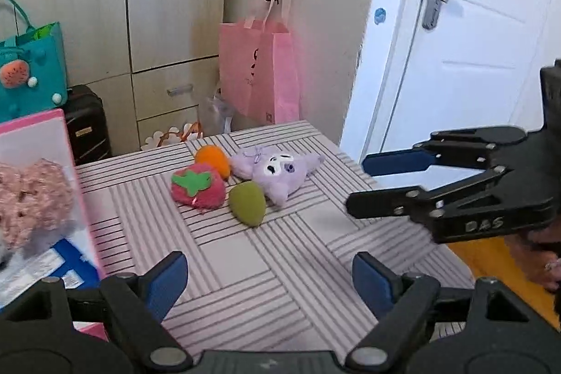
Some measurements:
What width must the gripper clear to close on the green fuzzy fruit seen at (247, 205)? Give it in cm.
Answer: 4 centimeters
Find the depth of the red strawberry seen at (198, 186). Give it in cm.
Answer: 39 centimeters
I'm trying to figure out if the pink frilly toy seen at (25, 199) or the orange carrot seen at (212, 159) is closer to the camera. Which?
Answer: the pink frilly toy
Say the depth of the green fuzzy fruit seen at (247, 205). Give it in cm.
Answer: 38 centimeters
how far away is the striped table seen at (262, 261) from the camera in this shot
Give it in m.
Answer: 0.35 meters
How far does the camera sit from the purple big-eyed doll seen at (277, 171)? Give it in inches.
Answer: 17 inches
